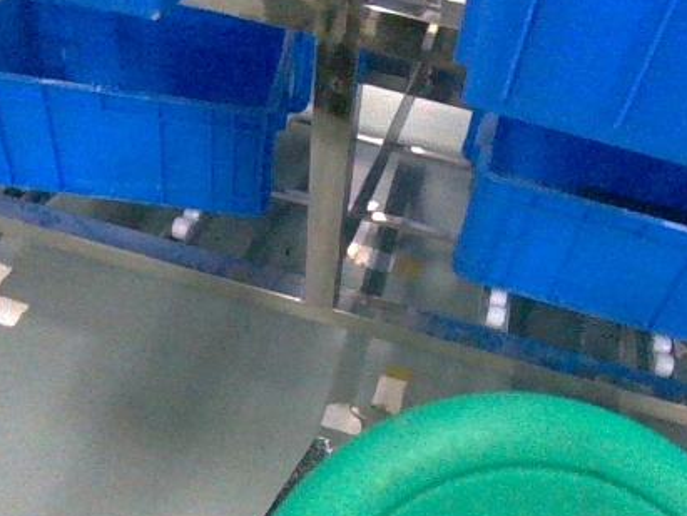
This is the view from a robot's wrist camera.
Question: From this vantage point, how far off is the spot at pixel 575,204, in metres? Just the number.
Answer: 0.795

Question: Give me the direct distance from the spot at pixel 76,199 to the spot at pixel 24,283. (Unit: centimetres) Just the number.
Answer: 17.8

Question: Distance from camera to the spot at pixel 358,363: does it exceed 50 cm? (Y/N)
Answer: Y

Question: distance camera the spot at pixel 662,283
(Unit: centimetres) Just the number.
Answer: 82.9

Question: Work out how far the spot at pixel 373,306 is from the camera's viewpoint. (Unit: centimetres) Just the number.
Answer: 86.7

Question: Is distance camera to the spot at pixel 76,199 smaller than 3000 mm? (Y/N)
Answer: Y

